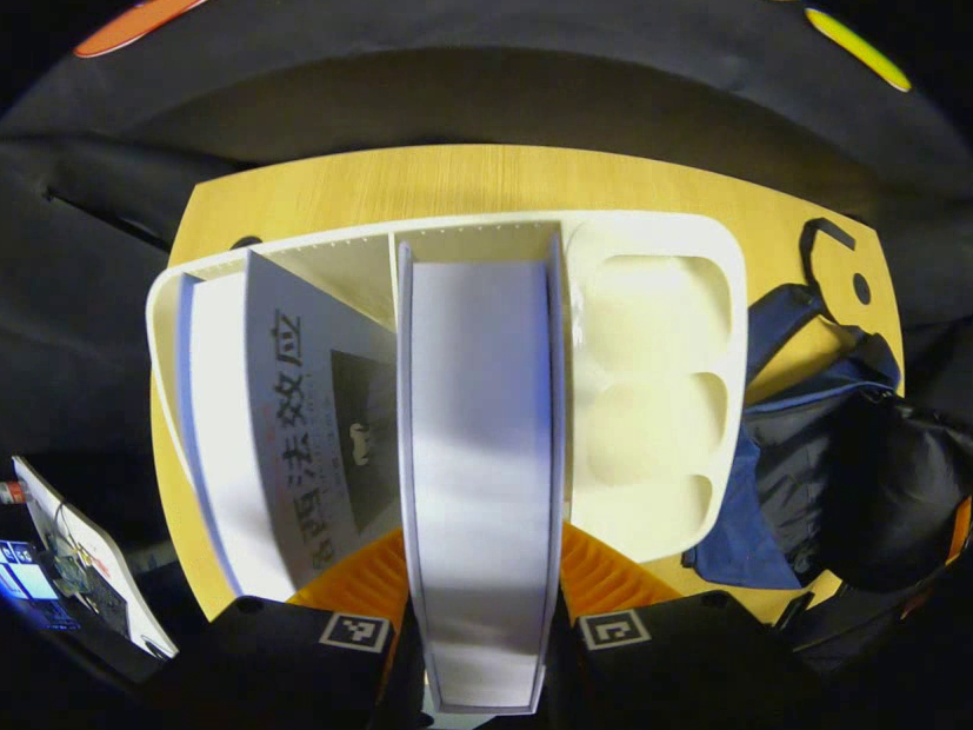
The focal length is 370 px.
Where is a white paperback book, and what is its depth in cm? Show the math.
Position in the image: (479, 306)
Opposite edges: (401, 478), (563, 476)
Size in the image = sqrt((563 - 401)^2 + (478 - 476)^2) = 162 px
Real size ≈ 4.2 cm
Distance from the camera = focal length * real size / size in the image = 370 * 4.2 / 162 = 9.6 cm
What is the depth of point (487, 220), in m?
0.151
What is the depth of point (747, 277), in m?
0.342
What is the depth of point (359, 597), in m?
0.082
